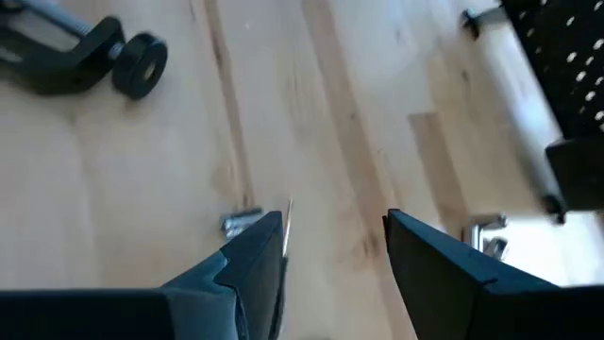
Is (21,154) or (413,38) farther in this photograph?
(413,38)

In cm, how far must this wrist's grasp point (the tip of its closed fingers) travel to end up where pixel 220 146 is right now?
12.9

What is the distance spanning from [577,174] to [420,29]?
22.8cm

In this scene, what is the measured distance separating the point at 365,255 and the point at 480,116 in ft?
0.761

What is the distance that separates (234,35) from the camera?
0.775ft

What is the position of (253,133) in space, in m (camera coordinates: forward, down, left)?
(0.224, -0.028, 0.040)

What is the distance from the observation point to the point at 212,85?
0.719 feet

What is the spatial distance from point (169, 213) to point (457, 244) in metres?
0.165

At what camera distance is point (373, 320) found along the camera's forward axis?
0.756ft

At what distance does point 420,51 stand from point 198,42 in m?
0.234

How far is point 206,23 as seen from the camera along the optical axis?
0.228 m

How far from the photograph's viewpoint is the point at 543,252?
0.346 metres

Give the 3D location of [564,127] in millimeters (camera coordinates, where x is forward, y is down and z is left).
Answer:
(386, -55, -328)

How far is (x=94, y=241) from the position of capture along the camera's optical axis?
0.549 feet

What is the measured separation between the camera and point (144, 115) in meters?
0.194

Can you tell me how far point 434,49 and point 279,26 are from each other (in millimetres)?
189

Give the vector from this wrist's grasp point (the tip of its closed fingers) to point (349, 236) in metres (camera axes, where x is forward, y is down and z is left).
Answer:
(0.130, 0.032, -0.022)

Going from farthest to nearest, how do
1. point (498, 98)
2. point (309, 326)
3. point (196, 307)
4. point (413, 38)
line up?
1. point (498, 98)
2. point (413, 38)
3. point (309, 326)
4. point (196, 307)

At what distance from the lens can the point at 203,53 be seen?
0.727ft

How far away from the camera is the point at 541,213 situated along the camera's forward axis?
14.26 inches

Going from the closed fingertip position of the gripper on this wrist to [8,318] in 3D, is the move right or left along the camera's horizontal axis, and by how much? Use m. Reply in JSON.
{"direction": "left", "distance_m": 0.046}

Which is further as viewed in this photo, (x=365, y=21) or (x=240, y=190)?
(x=365, y=21)

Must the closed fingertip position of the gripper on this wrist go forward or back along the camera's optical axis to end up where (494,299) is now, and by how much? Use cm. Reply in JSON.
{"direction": "back", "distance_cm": 5.7}

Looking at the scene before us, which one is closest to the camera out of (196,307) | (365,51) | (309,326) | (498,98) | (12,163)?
(196,307)

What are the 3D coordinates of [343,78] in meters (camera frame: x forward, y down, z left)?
(0.274, -0.083, -0.032)

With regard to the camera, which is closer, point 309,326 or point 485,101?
point 309,326

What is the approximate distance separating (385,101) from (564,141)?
0.212m
